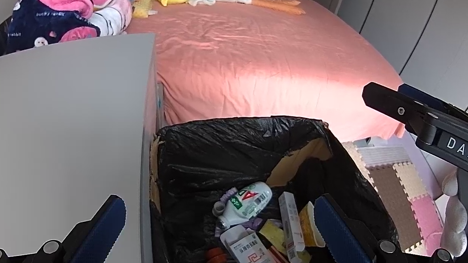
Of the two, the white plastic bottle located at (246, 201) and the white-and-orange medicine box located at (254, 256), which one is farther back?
Farther: the white plastic bottle

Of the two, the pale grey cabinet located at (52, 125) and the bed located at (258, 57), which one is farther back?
Farther: the bed

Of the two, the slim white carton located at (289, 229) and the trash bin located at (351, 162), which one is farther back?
Farther: the slim white carton

